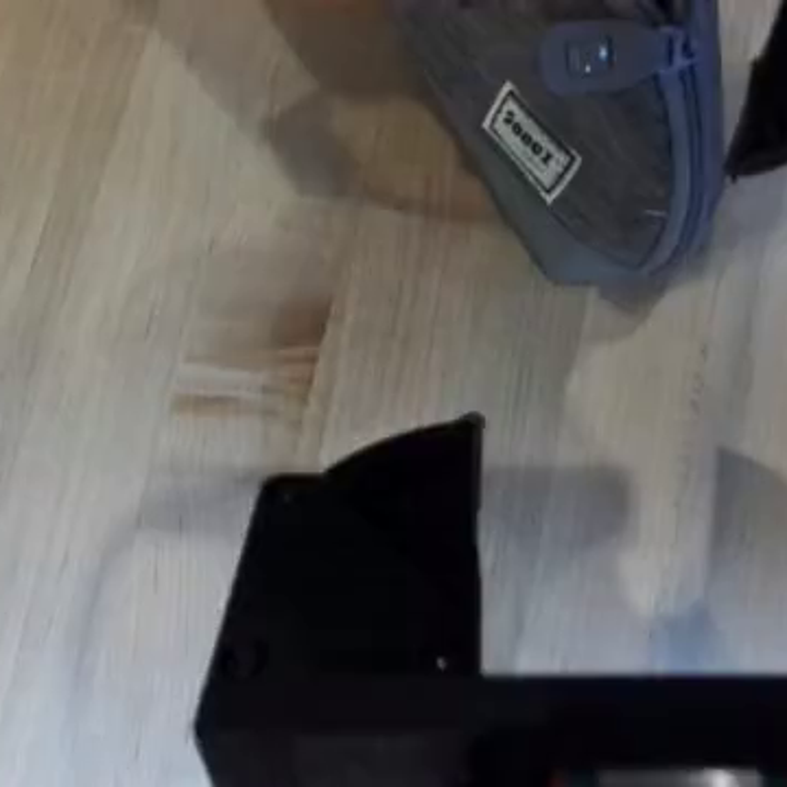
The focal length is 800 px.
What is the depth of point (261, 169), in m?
0.298
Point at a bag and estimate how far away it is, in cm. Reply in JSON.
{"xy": [573, 79], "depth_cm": 23.0}
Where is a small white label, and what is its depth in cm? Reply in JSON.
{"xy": [545, 160], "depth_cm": 26.3}
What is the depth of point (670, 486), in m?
0.291
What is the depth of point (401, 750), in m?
0.105
